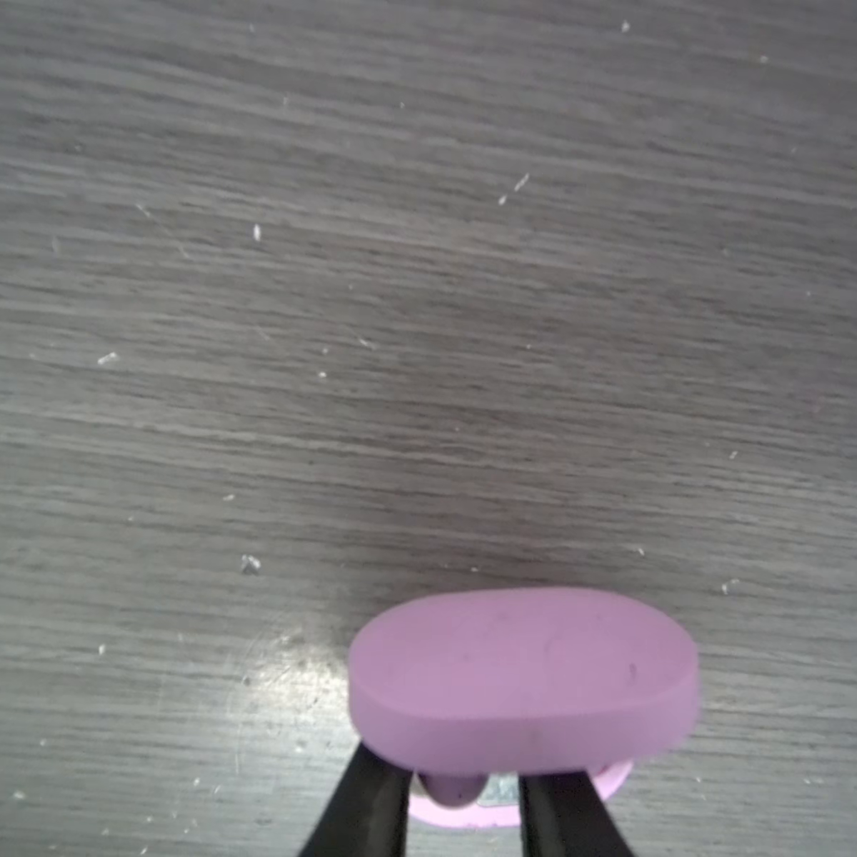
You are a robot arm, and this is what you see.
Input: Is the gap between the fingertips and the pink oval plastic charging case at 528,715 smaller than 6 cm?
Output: yes
